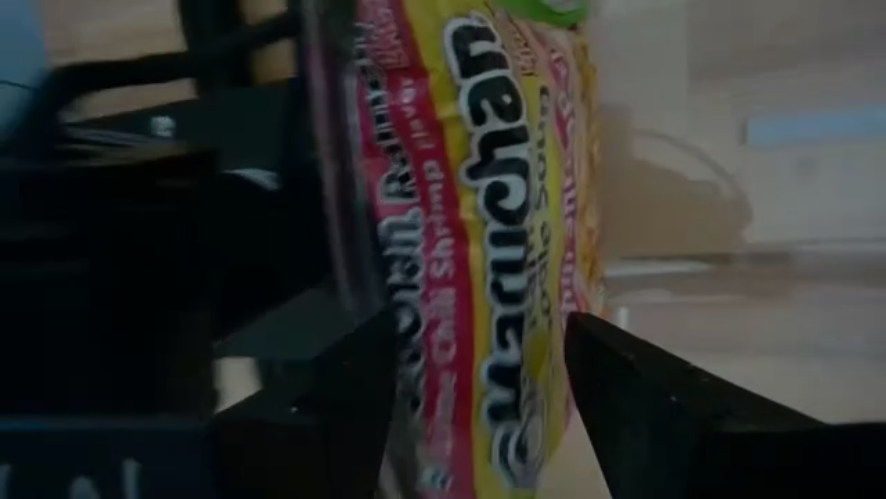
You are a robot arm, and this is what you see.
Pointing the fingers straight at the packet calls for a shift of 0.005 metres left and 0.053 metres up.
